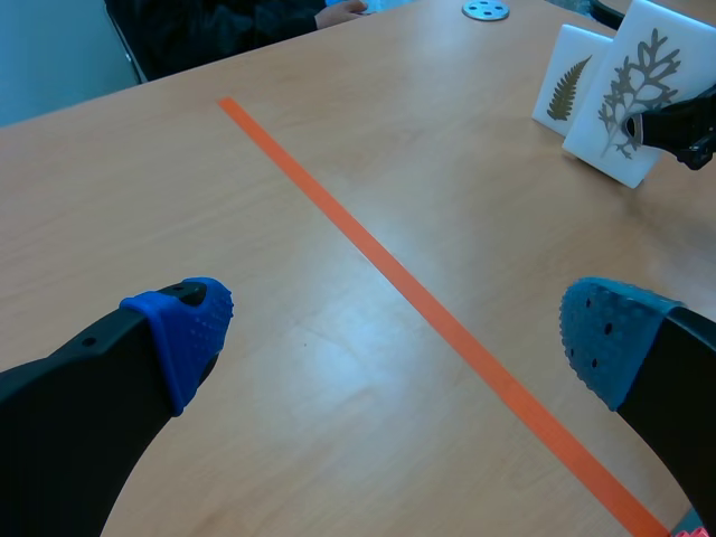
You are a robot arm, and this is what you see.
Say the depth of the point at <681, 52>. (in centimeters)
34.9
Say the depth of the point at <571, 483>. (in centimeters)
28.0
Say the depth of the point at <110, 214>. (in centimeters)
41.8
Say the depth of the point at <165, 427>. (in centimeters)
30.1
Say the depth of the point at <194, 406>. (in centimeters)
31.0
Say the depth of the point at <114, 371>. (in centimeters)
7.5
